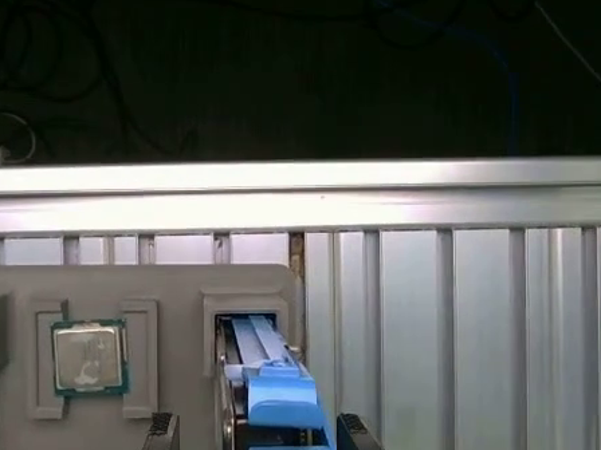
For an observer way out past the processor chip at (89, 360) and the disk at (282, 403), facing the camera, which would be the background object, the processor chip at (89, 360) or the disk at (282, 403)?
The disk
In 'the disk at (282, 403) is ___ the camera than the processor chip at (89, 360)', which phrase, closer to or farther from, would make the sentence right?
Closer to
From the viewpoint of someone standing in front of the camera but facing away from the lens, on which side, right or left, does the processor chip at (89, 360) sit relative to the disk at (282, 403)?
Left
A mislabeled point sits on the processor chip at (89, 360) although it was supposed to mark the disk at (282, 403). Is the mistake an offset to the left or right?
Left
If the robot shifts sideways to the camera's right, does it go toward or away from the fixture tray at (164, 304)?
Away from
